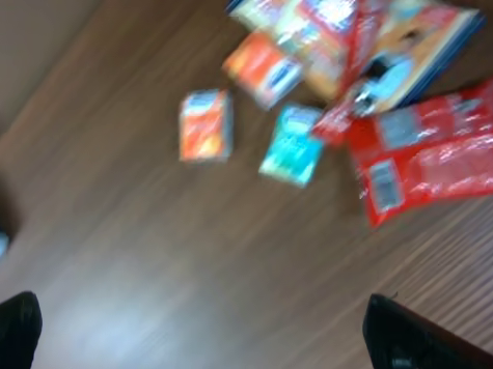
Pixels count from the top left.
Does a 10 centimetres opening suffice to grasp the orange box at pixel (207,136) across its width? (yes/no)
yes
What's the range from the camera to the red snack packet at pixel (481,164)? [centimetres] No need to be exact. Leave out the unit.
29
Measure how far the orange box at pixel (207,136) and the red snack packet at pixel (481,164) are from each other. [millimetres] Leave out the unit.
259
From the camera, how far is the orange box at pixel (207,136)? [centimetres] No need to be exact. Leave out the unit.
38
